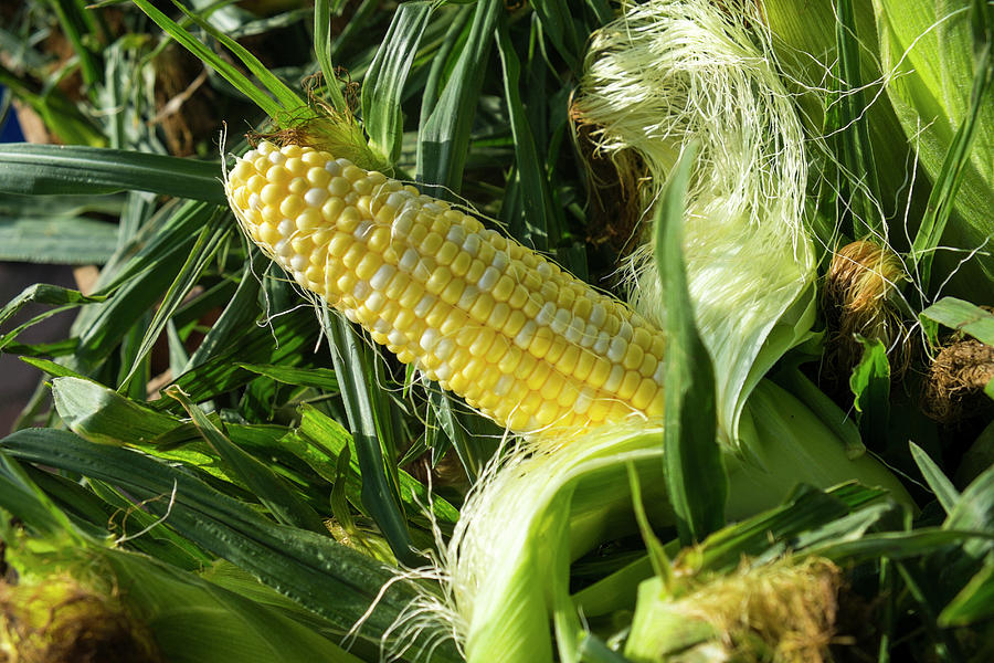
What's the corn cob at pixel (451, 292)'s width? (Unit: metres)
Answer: approx. 0.053 m
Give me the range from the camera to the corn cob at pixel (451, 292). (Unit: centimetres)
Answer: approx. 34.9 cm
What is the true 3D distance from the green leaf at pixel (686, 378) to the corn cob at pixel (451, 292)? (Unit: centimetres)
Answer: approx. 10.4 cm
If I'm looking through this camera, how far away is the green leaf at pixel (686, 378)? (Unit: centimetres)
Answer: approx. 27.4 cm
